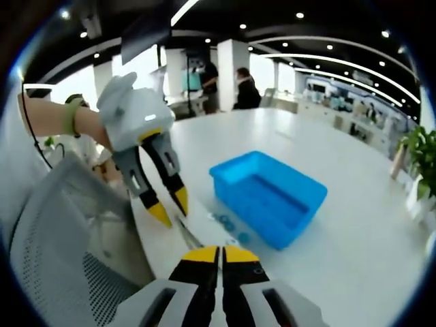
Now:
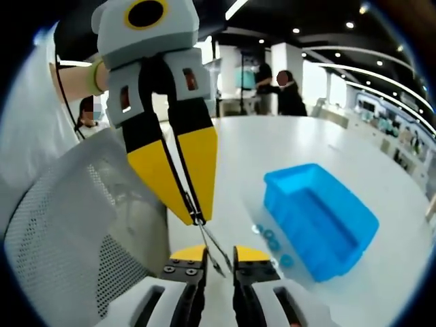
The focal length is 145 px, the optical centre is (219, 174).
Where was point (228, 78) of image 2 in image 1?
[174, 83]
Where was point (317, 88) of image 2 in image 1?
[265, 79]
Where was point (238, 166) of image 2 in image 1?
[188, 167]
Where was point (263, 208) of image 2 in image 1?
[216, 198]
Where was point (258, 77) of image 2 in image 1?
[204, 77]
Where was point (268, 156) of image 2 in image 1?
[215, 152]
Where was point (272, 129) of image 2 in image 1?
[219, 126]
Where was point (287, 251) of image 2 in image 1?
[242, 229]
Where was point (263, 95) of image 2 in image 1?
[210, 94]
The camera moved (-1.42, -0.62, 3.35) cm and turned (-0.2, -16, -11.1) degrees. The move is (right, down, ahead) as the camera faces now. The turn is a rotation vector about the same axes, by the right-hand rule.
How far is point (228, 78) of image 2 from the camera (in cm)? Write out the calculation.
Same point in image 1: (174, 83)
Lens distortion: too large to triangulate
Depth ≈ 346.5 cm
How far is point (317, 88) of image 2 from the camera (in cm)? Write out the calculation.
Same point in image 1: (265, 79)
Lens distortion: too large to triangulate
Depth ≈ 339.0 cm
